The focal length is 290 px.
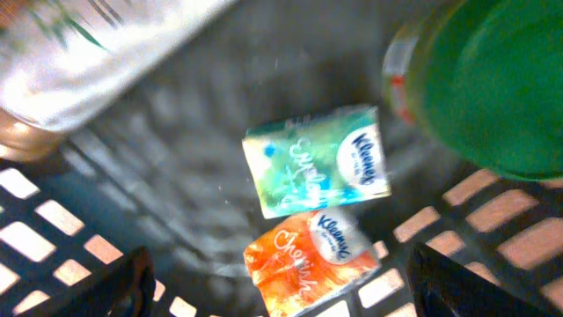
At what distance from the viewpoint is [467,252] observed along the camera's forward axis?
0.137 meters

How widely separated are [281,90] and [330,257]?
4.06 inches

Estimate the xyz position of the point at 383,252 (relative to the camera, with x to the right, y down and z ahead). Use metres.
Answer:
(0.062, 0.057, 0.174)

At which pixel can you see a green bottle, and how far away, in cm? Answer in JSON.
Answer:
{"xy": [493, 79], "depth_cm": 8.5}

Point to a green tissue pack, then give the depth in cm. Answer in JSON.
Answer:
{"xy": [318, 172], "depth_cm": 15.6}

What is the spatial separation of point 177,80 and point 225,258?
0.435ft

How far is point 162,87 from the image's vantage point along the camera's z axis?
17.5cm

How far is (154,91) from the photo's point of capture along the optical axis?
6.93 inches

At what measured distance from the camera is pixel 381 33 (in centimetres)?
15.8

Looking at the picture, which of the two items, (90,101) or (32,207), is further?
(32,207)

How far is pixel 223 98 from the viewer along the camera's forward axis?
0.576 ft

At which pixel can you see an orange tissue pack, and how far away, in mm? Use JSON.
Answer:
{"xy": [307, 259], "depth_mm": 172}

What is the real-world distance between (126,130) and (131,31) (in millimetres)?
75

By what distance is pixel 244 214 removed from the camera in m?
0.202

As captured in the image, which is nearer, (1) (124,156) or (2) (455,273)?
(2) (455,273)

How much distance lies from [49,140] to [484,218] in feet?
0.777

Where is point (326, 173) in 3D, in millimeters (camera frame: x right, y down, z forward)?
(24, 8, 156)

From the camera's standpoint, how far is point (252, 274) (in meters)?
0.184

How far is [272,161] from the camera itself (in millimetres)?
158

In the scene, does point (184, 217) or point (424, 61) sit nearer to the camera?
point (424, 61)
